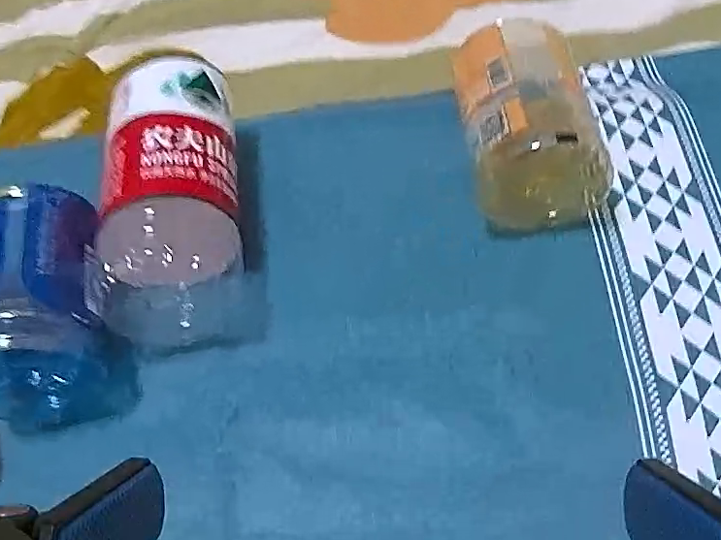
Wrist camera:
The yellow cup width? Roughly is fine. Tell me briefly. About 55 mm, judging by the image.
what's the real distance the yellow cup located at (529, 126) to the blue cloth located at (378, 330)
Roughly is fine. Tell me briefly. Roughly 103 mm in a straight line.
